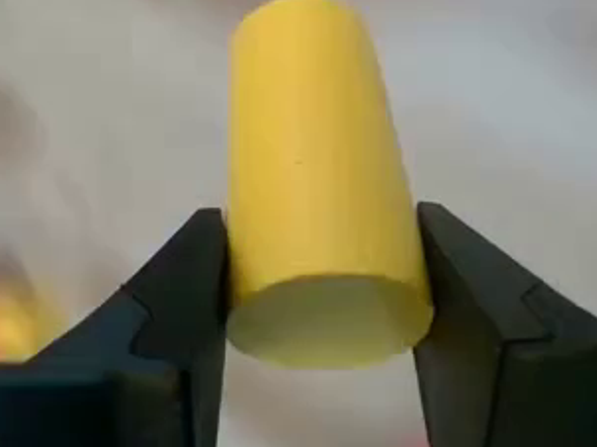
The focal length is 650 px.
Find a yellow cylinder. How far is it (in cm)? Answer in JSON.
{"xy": [331, 281], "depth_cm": 8.9}
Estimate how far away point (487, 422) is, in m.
0.064
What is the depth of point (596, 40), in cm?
26.5
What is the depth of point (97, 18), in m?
0.378
